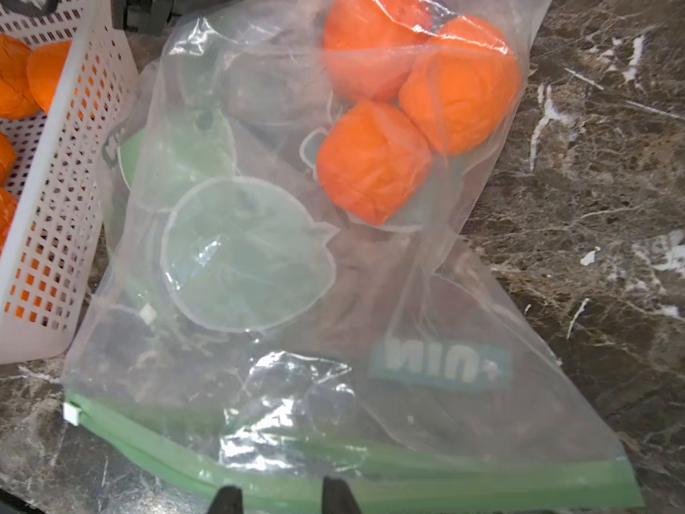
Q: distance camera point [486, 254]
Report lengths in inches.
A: 11.4 in
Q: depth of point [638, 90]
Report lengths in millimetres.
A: 320 mm
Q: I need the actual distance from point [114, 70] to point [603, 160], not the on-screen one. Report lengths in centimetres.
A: 38.9 cm
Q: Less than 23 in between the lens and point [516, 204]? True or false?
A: True
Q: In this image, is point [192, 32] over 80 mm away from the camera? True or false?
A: True
